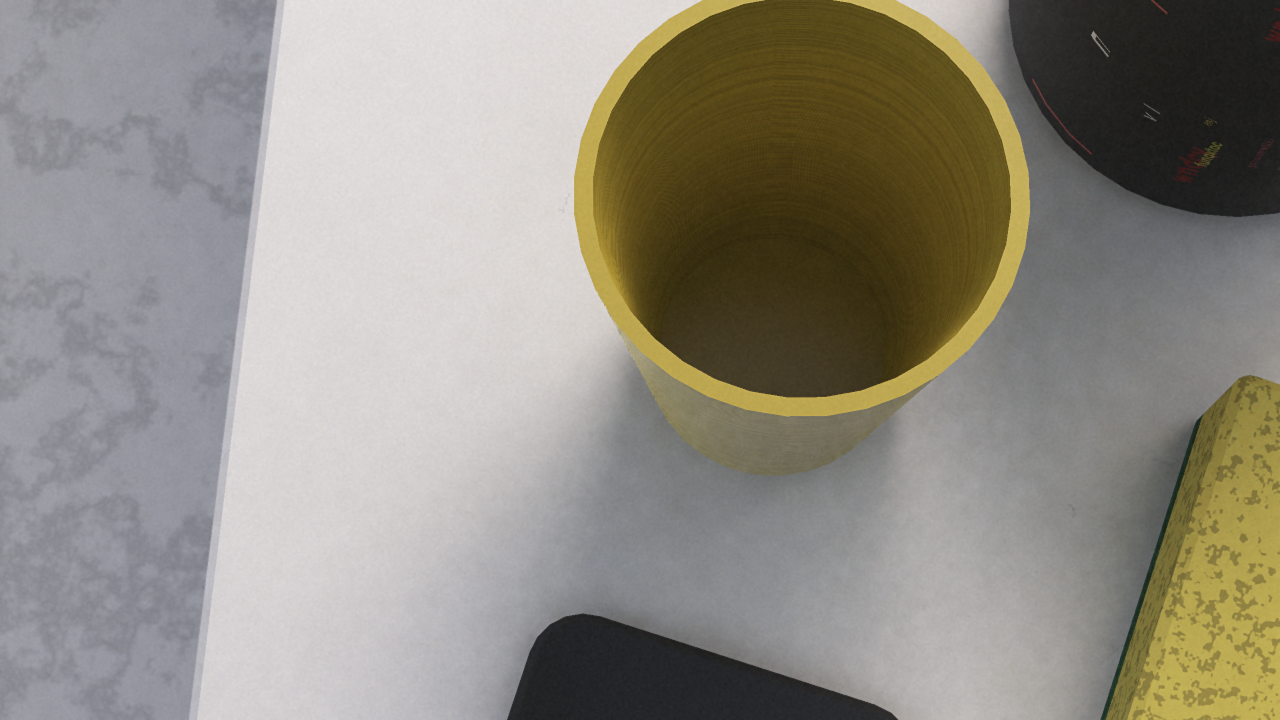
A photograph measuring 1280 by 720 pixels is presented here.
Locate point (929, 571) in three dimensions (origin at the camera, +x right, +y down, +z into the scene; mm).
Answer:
(57, 41, 489)

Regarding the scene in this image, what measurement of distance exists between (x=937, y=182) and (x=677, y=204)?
0.174ft

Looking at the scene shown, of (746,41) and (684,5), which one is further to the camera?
(684,5)

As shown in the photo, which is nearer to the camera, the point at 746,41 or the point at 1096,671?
the point at 746,41

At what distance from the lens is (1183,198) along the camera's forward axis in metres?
0.493

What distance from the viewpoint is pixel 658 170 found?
0.441 meters

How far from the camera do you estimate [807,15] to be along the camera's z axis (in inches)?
16.12

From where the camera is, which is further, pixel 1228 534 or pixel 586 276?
pixel 586 276

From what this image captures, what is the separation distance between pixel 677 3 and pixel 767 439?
0.127m

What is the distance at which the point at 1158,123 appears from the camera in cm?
46.3

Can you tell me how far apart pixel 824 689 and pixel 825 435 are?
7.5 centimetres

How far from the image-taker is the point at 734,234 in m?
0.495

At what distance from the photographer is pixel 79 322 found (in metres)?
1.285

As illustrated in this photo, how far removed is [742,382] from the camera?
0.494 m

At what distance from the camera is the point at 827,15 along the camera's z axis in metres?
0.409

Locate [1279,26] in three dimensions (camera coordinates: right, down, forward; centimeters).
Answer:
(10.3, -5.4, 40.4)

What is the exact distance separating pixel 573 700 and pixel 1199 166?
0.156 meters
